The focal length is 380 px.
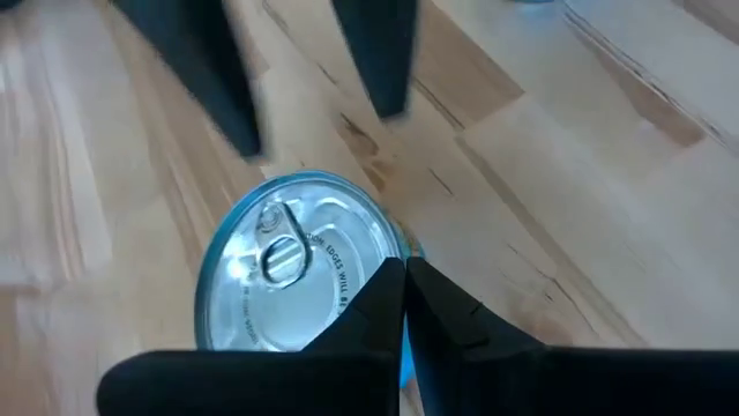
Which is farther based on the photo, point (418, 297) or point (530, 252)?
point (530, 252)

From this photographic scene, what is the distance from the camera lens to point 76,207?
207mm

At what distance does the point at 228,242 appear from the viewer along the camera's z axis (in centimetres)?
13.6

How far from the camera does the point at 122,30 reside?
10.07 inches

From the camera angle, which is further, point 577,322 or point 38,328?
point 38,328

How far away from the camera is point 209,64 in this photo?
0.277 feet

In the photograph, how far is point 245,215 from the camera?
13.6cm

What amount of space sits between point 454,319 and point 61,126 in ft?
0.905

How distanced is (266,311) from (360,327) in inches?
2.78

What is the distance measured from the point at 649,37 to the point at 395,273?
0.183m

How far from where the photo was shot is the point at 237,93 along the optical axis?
8.9 cm

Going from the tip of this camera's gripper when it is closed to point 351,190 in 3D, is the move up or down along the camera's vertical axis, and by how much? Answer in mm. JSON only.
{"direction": "up", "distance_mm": 26}

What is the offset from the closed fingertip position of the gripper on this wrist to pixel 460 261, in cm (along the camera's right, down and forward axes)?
(2.7, 0.2, 4.8)

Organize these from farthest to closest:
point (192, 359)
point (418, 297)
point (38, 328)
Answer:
point (38, 328) → point (418, 297) → point (192, 359)

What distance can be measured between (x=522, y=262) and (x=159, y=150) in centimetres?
19.8

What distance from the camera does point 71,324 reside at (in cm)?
18.1

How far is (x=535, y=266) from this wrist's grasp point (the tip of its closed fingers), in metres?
0.070

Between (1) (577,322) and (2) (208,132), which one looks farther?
(2) (208,132)

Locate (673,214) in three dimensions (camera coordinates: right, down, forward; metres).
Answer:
(0.121, 0.001, 0.148)

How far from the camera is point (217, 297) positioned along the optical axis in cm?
13.2

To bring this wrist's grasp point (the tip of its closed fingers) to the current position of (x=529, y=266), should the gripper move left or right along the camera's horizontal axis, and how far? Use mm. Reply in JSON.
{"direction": "right", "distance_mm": 54}

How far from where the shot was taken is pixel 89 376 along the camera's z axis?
0.555 ft

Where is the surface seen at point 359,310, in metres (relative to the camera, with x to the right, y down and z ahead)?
(-0.002, 0.019, 0.072)

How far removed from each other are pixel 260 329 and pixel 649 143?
0.175 m

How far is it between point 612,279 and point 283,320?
0.125 metres

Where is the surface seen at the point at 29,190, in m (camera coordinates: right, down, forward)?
(-0.201, -0.013, 0.218)

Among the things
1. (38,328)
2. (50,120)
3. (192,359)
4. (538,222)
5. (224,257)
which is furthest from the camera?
(50,120)
